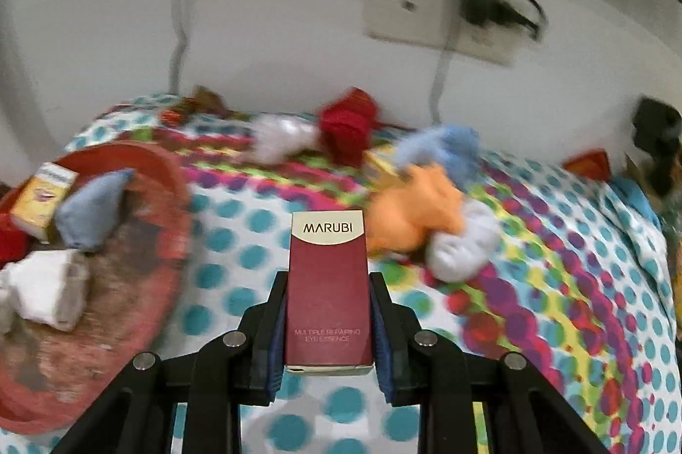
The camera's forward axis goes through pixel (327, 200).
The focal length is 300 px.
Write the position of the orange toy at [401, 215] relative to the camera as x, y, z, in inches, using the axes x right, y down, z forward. 2.0, 0.3, 8.2
